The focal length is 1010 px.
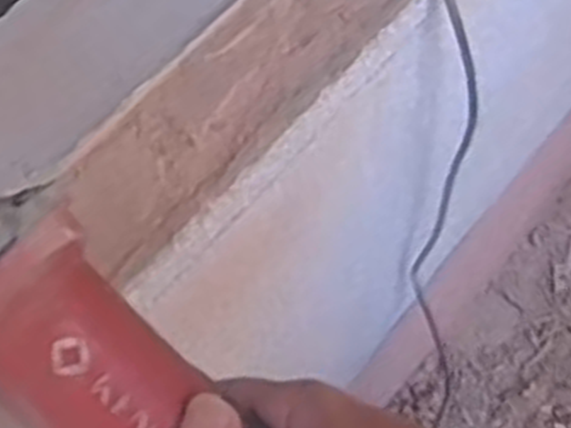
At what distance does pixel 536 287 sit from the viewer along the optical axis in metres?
1.643

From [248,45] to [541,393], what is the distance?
103.5 cm

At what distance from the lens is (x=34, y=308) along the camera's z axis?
0.343 m

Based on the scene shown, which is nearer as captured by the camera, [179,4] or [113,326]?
[113,326]

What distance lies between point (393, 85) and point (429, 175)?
0.694 ft

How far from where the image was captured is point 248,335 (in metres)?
0.832

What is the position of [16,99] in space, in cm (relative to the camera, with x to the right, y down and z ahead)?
(-17.9, -7.7, 67.8)

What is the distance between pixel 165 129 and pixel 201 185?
0.052 meters

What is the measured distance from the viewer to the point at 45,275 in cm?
34.3

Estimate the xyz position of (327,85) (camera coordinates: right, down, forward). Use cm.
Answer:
(2.8, -8.6, 67.6)

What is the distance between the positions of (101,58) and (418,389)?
1020 mm

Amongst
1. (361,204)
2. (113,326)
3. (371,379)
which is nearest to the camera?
(113,326)

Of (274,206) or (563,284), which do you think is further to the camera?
(563,284)

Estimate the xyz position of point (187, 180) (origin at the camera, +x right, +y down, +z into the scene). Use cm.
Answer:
(-6.3, -2.1, 65.2)

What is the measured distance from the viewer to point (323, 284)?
93.0 cm

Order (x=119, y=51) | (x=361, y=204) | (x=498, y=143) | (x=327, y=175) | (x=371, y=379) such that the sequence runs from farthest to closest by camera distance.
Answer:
(x=371, y=379)
(x=498, y=143)
(x=361, y=204)
(x=327, y=175)
(x=119, y=51)

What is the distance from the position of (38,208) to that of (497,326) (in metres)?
1.348

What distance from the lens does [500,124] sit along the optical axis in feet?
3.740

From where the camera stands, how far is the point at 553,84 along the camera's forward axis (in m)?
1.190

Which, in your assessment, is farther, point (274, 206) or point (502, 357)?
point (502, 357)

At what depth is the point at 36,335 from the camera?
13.55 inches

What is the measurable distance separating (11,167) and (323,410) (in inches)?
13.76

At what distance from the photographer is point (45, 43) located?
0.693 meters
